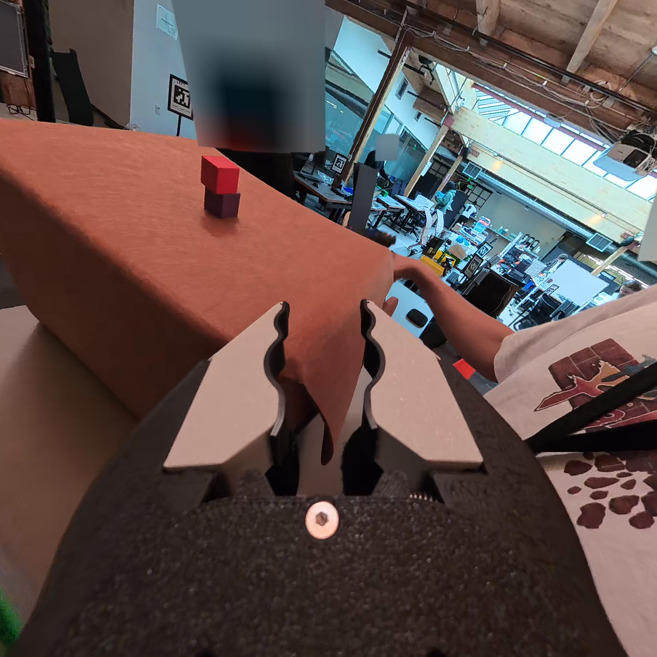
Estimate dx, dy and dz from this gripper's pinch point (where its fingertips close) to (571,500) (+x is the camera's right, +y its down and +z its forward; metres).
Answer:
(0.192, 0.150, 0.065)

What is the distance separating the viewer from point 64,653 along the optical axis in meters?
0.037

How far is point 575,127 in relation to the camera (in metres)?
3.888

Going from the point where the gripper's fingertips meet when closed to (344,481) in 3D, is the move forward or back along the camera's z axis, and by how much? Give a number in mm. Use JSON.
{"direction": "forward", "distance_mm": 289}

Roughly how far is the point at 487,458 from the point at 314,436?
0.452 metres

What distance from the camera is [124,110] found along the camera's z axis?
3920 mm

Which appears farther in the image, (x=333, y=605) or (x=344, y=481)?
(x=344, y=481)

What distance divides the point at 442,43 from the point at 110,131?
232.21 inches

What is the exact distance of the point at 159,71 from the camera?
3.841m

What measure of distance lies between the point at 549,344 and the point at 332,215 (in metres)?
4.552

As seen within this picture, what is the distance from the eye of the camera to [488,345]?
488 mm

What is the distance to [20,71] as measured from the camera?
5.030ft

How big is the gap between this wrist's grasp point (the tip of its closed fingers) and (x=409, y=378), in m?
0.078

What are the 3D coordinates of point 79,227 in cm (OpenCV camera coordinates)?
(-18.8, -7.6, 20.8)

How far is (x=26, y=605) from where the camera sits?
23.5cm

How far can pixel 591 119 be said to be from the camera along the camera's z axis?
371.8cm

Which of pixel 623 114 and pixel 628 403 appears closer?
pixel 628 403

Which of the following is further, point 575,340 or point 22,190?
point 575,340

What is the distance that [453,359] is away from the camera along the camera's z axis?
8.919 ft

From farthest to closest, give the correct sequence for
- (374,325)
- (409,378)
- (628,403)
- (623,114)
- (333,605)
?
(623,114)
(628,403)
(374,325)
(409,378)
(333,605)

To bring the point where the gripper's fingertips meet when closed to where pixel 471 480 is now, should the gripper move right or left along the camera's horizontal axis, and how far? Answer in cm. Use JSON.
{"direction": "right", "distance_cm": 3.1}

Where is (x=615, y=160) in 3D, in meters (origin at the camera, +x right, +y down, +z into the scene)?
(3.444, -2.015, 3.309)

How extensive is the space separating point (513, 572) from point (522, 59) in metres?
5.991

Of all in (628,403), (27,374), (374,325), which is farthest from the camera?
(27,374)

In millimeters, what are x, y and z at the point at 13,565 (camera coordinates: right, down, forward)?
(-283, 213, 247)

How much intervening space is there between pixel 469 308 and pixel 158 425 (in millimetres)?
558

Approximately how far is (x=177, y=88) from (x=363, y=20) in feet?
12.717
